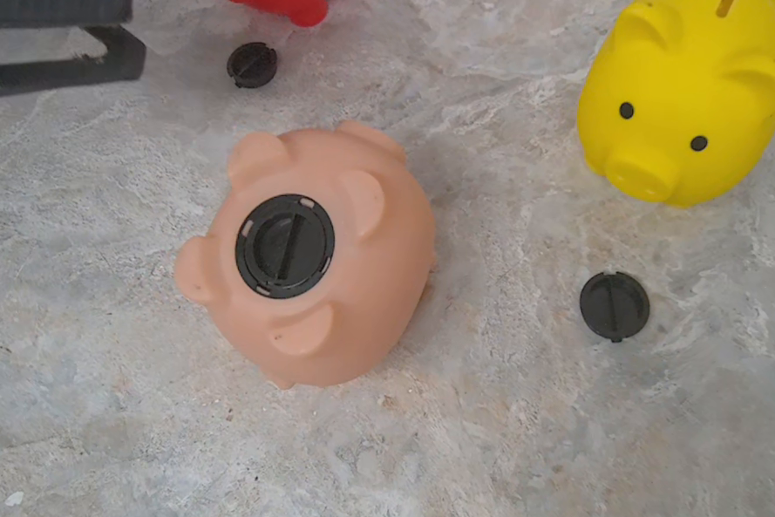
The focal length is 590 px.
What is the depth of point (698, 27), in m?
0.272
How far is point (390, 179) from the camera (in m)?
0.261
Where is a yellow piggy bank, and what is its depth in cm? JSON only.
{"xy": [690, 72], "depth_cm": 27.1}
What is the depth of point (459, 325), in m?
0.333
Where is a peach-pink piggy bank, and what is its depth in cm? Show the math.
Position in the image: (307, 272)
Edge pixels: (223, 203), (416, 304)
Size in pixels = sqrt((416 - 223)^2 + (304 - 203)^2) = 218 px
Actual size ≈ 9.6 cm
Depth = focal length * actual size / size in pixels = 590 * 9.6 / 218 = 26.0 cm
